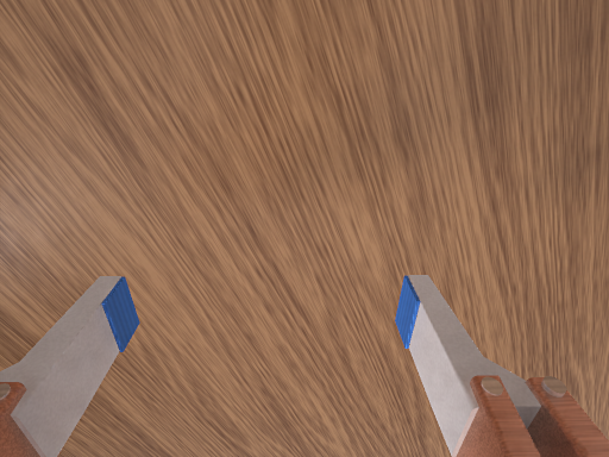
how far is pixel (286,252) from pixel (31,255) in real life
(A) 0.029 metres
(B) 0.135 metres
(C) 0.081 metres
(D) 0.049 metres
B

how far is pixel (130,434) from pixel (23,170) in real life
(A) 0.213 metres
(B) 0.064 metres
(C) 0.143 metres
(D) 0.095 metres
A

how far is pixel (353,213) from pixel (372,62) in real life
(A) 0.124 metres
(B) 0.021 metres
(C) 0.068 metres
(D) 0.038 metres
C

